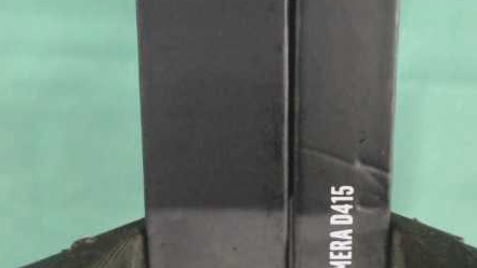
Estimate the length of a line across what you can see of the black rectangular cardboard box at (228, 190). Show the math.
Actual span ≈ 2.6 cm
Edges: (145, 190), (287, 190)
Span in the image = 287 − 145 = 142 px
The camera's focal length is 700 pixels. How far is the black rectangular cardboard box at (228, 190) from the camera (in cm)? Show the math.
Distance from the camera = focal length × actual span ÷ span in the image = 700 × 2.6 ÷ 142 = 12.8 cm
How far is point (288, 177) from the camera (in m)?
0.128
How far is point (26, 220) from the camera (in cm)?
46.2
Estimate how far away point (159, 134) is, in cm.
12.5
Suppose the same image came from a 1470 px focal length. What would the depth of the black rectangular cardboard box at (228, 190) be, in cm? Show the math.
Distance from the camera = focal length × actual span ÷ span in the image = 1470 × 2.6 ÷ 142 = 26.9 cm
